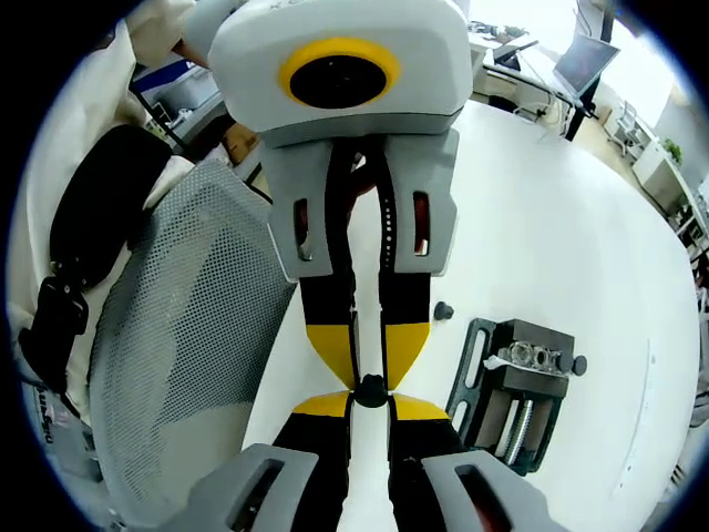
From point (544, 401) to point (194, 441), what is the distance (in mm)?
400

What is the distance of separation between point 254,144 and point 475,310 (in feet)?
5.467

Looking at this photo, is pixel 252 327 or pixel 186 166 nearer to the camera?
pixel 186 166

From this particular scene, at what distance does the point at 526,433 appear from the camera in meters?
0.142

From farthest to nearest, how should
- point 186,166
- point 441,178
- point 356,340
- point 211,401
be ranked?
point 211,401, point 186,166, point 356,340, point 441,178

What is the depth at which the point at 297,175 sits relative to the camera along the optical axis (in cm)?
8.5

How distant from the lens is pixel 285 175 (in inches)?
3.33

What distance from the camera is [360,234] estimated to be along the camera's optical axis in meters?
0.263

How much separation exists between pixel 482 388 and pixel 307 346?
17.5cm

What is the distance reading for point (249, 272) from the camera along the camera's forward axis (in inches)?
8.94

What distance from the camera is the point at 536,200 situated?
26.5cm

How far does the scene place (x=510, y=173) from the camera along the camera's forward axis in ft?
0.937

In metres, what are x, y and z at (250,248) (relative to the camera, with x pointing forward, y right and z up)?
(0.221, -0.118, 0.033)

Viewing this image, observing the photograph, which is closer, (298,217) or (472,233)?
(298,217)

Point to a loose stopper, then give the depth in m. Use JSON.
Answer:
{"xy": [443, 311], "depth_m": 0.210}

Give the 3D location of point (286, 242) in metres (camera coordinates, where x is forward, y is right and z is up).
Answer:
(0.094, -0.033, 0.016)

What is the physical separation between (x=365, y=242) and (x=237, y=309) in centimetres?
15.9

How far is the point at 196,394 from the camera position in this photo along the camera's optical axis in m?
0.194
